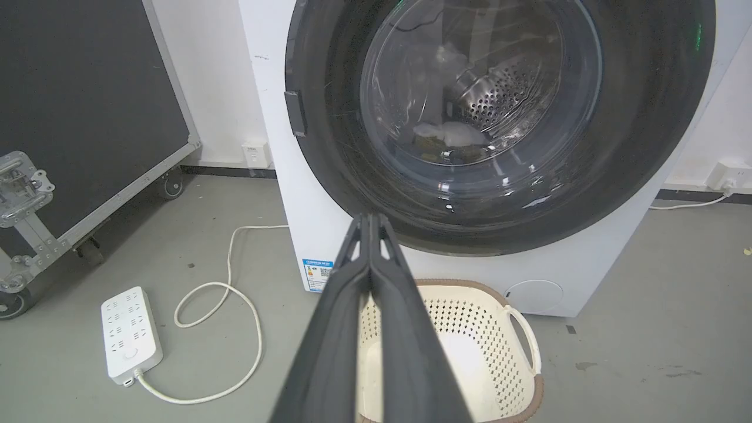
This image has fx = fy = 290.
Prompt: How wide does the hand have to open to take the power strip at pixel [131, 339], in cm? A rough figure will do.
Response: approximately 11 cm

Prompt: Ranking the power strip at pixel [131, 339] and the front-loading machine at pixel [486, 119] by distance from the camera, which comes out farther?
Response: the power strip

